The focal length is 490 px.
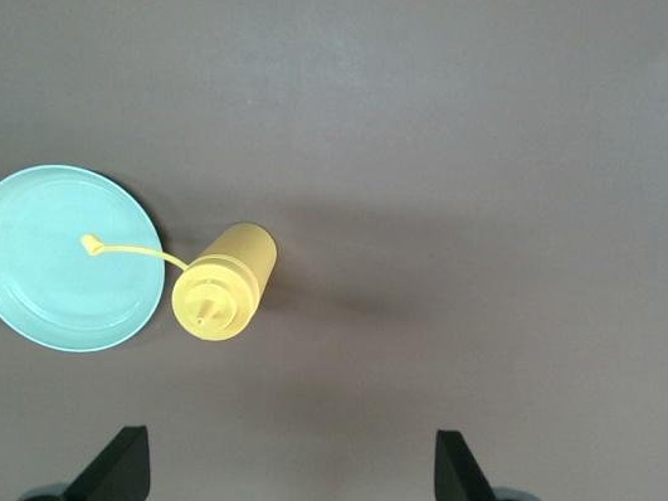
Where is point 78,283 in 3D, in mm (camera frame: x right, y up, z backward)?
(-277, -36, -521)

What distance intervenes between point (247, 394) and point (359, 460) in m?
0.160

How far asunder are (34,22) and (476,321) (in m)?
0.543

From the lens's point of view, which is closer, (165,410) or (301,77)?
(301,77)

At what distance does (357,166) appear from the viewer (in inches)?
19.75

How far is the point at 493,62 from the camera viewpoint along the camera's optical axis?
480mm

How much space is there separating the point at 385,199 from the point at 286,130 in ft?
0.405

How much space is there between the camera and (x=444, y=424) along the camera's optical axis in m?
0.576

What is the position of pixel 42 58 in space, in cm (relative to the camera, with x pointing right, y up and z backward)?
(-28.5, 18.7, -47.2)

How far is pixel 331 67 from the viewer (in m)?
0.478

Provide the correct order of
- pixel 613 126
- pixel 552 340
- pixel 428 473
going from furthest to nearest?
1. pixel 428 473
2. pixel 552 340
3. pixel 613 126

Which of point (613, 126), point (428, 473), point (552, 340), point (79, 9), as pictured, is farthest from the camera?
point (428, 473)

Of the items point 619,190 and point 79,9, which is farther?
point 619,190

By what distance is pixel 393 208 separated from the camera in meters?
0.512

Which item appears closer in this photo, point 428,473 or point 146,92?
point 146,92

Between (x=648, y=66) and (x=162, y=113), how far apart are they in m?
0.483

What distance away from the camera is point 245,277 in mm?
368

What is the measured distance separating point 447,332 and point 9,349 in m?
0.498

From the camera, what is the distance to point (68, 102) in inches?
18.99

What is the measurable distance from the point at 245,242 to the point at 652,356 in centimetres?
48.2

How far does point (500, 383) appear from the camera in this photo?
56.4cm

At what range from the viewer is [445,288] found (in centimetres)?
53.4

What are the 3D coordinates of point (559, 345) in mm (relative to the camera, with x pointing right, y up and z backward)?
(257, -109, -554)
